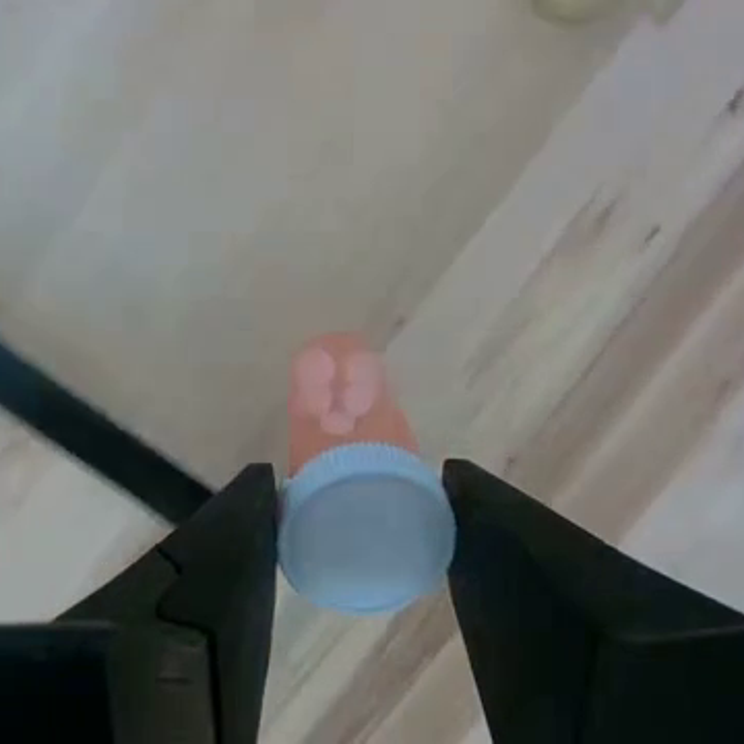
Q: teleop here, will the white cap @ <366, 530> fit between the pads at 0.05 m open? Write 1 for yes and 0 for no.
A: 1
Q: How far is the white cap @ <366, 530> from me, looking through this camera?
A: I'd say 9.3 cm.
